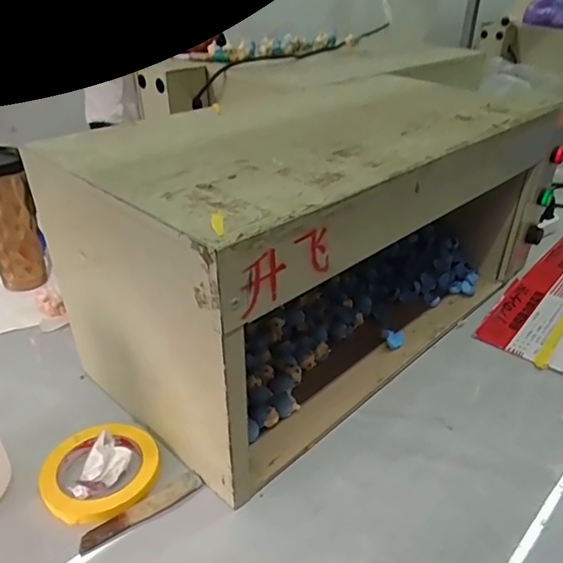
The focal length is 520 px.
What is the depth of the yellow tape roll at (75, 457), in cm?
51.5
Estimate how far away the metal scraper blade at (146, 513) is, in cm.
48.9
